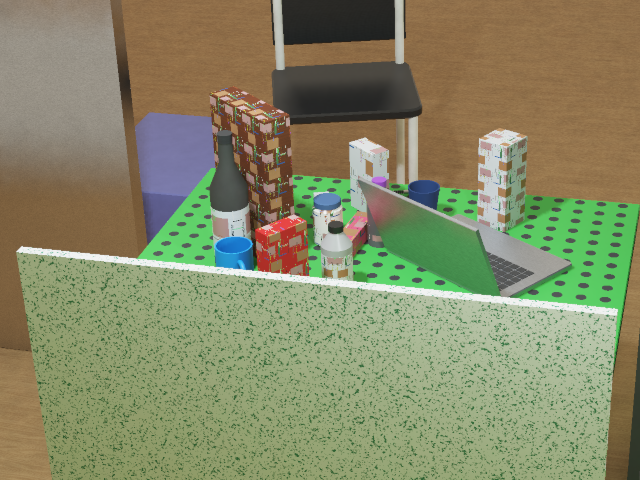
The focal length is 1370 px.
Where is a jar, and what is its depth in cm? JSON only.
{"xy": [325, 213], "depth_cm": 280.5}
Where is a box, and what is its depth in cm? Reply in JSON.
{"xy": [502, 179], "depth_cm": 283.0}
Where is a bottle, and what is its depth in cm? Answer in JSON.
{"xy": [228, 194], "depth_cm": 265.9}
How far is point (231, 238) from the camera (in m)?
2.685
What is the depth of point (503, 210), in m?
2.860
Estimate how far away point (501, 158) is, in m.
2.811
